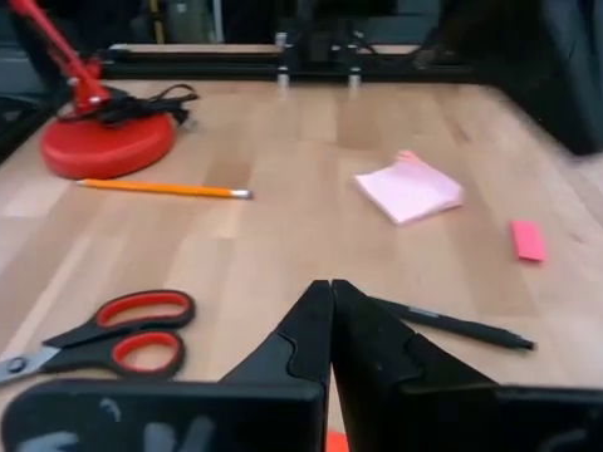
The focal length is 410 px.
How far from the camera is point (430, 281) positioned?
325mm

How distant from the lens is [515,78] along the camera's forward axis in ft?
0.553

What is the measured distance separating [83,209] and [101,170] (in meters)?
0.052

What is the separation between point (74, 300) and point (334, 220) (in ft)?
0.747

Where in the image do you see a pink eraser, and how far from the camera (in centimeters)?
(526,239), 35.7 centimeters

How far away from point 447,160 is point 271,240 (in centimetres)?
23.5

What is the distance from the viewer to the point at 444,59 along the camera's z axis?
0.636 meters

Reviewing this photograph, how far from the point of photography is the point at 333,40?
62.6 centimetres

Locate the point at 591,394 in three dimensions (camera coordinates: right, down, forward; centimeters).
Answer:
(2.4, 1.4, 3.5)

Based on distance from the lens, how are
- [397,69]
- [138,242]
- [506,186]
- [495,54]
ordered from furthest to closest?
[397,69] → [506,186] → [138,242] → [495,54]

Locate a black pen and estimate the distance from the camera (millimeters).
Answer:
[447,323], 286 millimeters

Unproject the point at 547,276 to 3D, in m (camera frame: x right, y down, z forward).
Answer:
(0.195, 0.041, 0.332)

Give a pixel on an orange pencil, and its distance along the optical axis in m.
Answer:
(165, 190), 0.405 m

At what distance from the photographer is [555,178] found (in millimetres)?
440

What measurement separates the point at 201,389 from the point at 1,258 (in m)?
0.388

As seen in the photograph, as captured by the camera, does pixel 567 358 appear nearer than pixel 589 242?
Yes

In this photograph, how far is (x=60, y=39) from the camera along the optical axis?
418 millimetres

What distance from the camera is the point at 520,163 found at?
46.1 cm

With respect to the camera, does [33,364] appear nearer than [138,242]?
Yes

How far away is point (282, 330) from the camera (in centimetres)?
7.5
